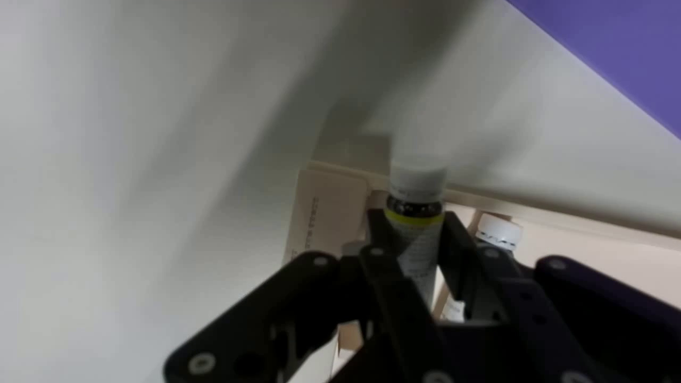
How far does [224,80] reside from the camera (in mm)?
210

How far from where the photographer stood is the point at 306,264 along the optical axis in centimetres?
11.8

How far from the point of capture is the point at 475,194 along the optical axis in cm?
22.4

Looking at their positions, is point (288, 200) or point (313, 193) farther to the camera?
point (288, 200)

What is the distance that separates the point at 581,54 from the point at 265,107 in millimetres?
177

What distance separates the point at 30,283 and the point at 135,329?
2.44 inches

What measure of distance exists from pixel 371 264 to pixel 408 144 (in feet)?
0.37

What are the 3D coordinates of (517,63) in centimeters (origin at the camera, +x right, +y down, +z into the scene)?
(9.7, -7.2, 21.7)

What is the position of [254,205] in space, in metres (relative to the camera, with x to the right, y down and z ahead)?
(-0.049, 0.007, 0.218)

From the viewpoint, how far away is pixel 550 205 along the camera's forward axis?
227 mm

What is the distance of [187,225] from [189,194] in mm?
17

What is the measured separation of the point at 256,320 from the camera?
0.307 ft

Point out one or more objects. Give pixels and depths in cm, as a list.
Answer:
- yellow-edged label (417, 240): 15.2 cm

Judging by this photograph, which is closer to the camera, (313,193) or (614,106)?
(313,193)

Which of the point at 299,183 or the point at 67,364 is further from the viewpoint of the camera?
the point at 67,364

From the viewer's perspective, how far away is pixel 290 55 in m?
0.21

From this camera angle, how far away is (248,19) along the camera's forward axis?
207 mm

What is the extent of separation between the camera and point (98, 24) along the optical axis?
203mm
